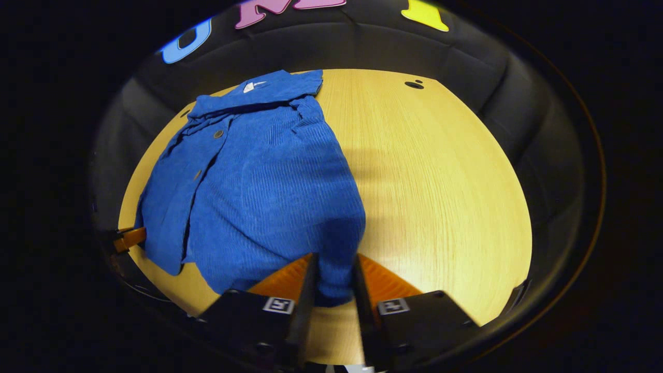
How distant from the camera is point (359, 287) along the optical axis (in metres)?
0.089

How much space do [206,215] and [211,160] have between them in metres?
0.105

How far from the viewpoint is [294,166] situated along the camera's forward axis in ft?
0.611

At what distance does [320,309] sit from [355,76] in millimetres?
560

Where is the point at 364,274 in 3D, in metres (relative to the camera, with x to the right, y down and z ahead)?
(0.023, 0.068, 0.103)

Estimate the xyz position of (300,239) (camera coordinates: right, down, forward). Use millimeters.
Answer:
(-30, 51, 146)

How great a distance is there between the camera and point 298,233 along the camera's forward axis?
0.486 feet

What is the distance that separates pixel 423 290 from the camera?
4.56 inches

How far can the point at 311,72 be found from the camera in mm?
353

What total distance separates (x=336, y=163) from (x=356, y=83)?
31.8cm

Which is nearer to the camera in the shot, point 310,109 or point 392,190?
point 392,190

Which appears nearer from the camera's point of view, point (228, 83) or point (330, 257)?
point (330, 257)

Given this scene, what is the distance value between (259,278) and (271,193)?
10.1 centimetres

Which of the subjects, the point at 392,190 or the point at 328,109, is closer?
the point at 392,190

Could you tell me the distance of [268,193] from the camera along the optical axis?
6.70 inches

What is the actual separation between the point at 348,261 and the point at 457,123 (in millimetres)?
355

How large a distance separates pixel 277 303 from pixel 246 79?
728 millimetres

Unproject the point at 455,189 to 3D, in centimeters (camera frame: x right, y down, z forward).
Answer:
(15.8, -0.2, 17.0)

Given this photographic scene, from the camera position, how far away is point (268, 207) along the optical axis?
0.162 meters

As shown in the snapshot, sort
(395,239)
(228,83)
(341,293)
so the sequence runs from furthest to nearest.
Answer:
(228,83), (395,239), (341,293)

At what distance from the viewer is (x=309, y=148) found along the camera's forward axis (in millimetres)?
200

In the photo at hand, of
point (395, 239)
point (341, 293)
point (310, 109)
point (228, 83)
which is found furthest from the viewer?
point (228, 83)

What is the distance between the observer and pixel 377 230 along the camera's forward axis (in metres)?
0.155
